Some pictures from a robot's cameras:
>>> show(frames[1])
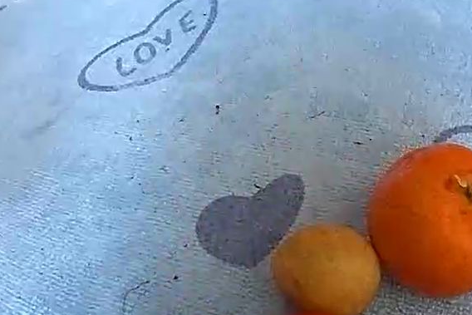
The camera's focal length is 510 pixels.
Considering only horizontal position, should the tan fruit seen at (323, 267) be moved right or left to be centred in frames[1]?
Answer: left
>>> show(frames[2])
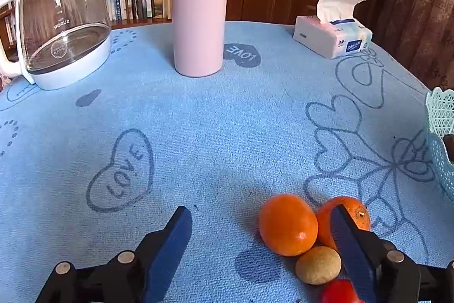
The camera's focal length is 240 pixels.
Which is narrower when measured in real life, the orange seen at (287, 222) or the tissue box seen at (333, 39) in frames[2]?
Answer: orange
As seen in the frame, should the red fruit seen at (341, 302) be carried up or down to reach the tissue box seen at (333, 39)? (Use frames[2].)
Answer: up
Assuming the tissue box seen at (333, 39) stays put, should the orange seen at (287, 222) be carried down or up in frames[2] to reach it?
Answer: up
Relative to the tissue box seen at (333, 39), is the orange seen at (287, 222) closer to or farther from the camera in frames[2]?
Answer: closer
